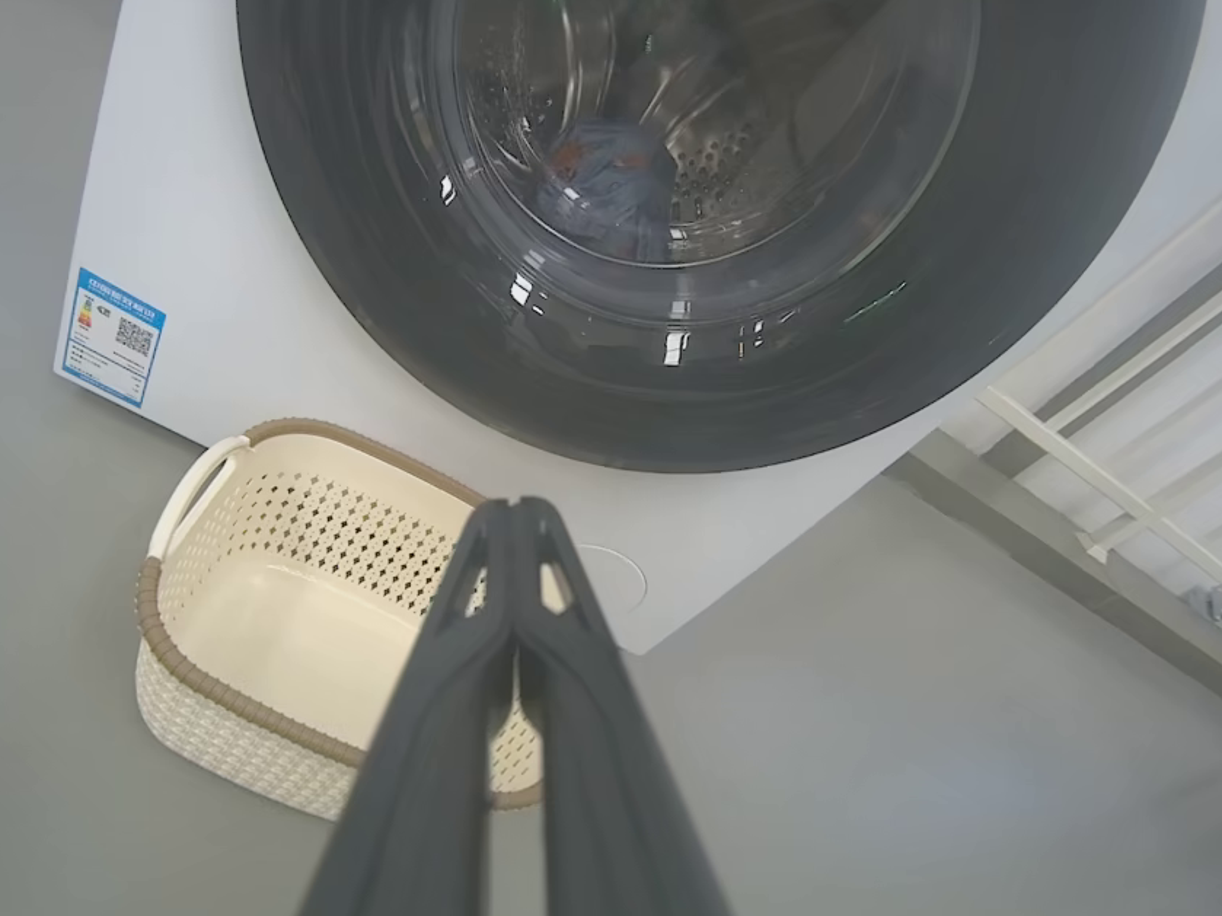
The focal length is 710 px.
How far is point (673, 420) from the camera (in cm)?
46.2
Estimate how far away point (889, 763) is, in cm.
79.9
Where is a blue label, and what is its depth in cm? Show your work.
Pixel: (111, 335)
Edges: (68, 327), (154, 351)
Size in pixels = sqrt((154 - 68)^2 + (351 - 327)^2) = 89 px
Physical size ≈ 7.1 cm
Depth = focal length * physical size / size in pixels = 710 * 7.1 / 89 = 56.6 cm
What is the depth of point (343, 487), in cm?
54.5
